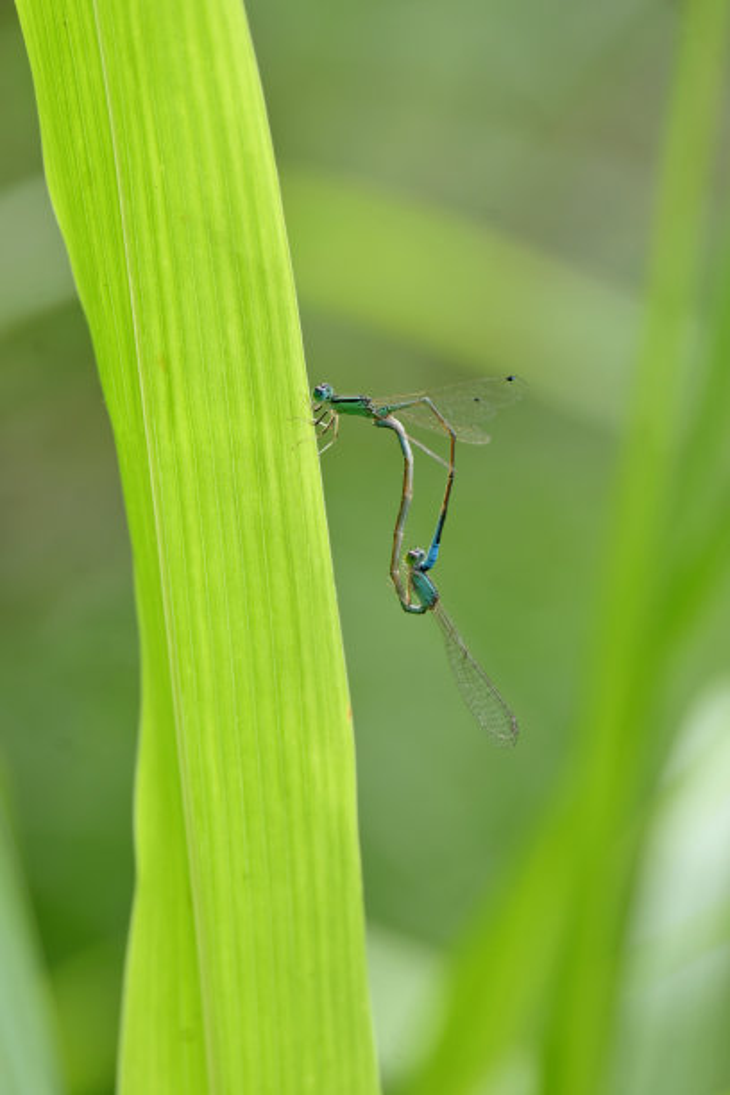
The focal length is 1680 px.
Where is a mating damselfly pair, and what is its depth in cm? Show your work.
Pixel: (419, 562)
Edges: (412, 398), (498, 741)
Size in the image = √((498 - 412)² + (741 - 398)²) = 354 px
Physical size ≈ 3.4 cm
Distance = focal length × physical size / size in the image = 1680 × 3.4 / 354 = 16.1 cm
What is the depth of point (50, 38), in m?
0.095
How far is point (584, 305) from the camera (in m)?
0.196
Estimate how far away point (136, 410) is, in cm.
9.8
